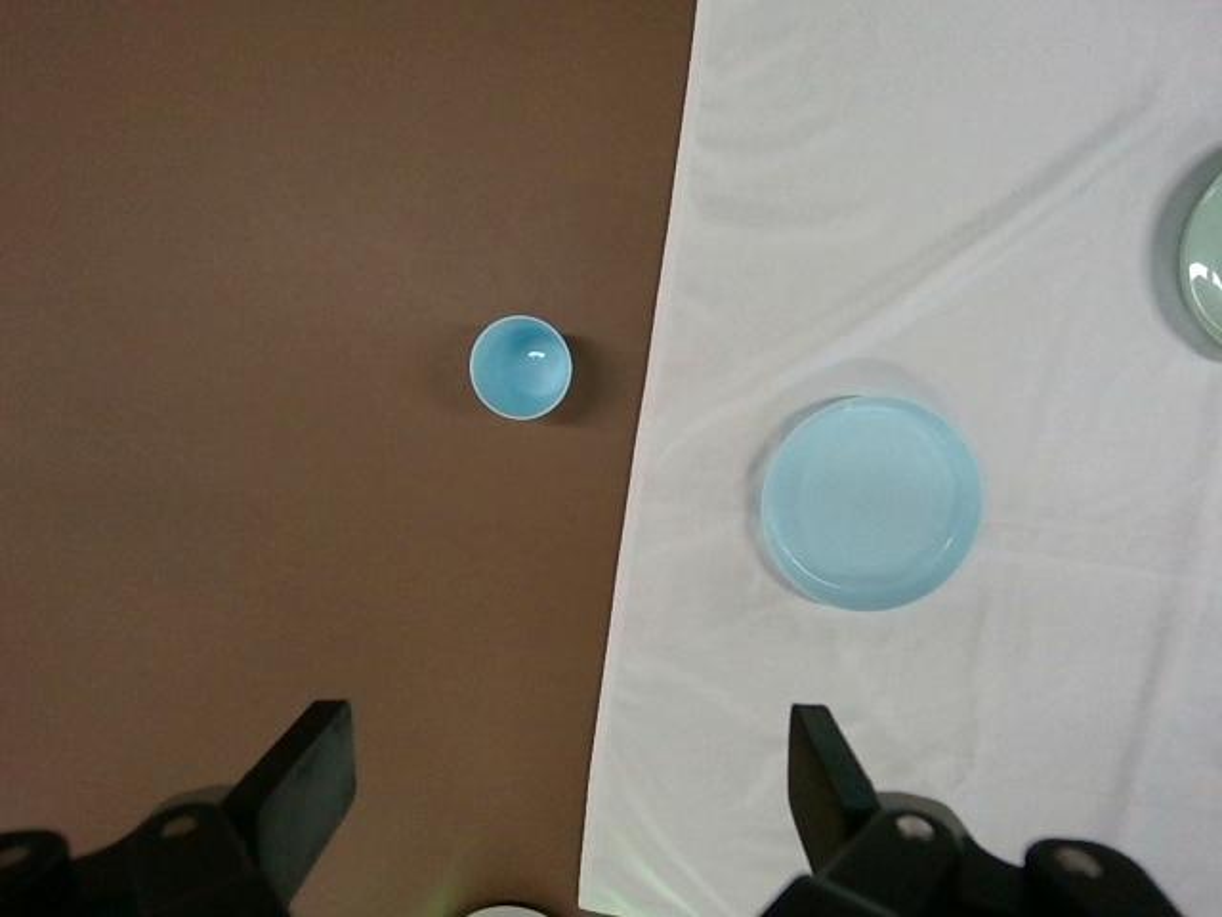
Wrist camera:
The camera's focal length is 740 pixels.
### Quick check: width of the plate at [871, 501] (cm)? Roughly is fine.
~19 centimetres

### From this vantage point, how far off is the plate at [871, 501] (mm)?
~630 millimetres

